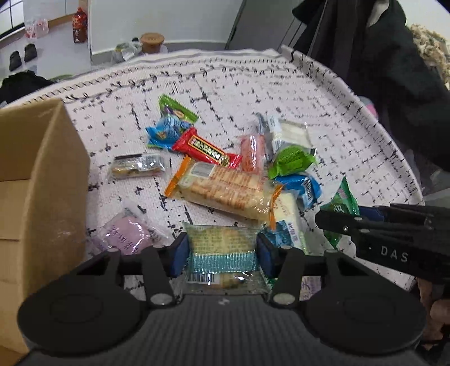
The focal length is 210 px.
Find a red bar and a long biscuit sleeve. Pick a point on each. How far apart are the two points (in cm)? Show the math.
Red bar: at (207, 149), depth: about 21.8 cm
Long biscuit sleeve: at (225, 194), depth: about 18.1 cm
Difference across the image: about 5.0 cm
Depth difference = 21.8 - 18.1 = 3.7 cm
Distance = sqrt(difference across the image^2 + depth difference^2) = sqrt(5.0^2 + 3.7^2) = 6.2 cm
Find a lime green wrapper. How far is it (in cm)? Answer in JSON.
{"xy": [290, 162], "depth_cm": 21.5}
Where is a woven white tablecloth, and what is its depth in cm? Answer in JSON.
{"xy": [281, 84], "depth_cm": 34.1}
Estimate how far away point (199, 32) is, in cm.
109.3
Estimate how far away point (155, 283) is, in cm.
6.7
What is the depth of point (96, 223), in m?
0.171
